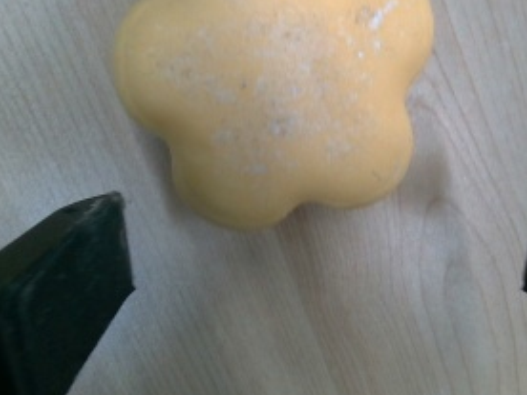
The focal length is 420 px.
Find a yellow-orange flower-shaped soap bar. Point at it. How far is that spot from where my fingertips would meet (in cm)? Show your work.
Where the fingertips would meet: pixel (337, 218), depth: about 11.2 cm
Yellow-orange flower-shaped soap bar: pixel (275, 86), depth: about 7.8 cm
Ahead = object depth - fingertip depth = 7.8 - 11.2 = -3.4 cm
Right of the fingertips: about -1.4 cm
Down from the fingertips: about -2.7 cm
Total distance = sqrt(ahead^2 + right^2 + down^2) = sqrt((-3.4)^2 + (-1.4)^2 + (-2.7)^2) = 4.6 cm
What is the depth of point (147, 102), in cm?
7.9
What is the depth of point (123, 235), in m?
0.085
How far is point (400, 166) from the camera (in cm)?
8.7
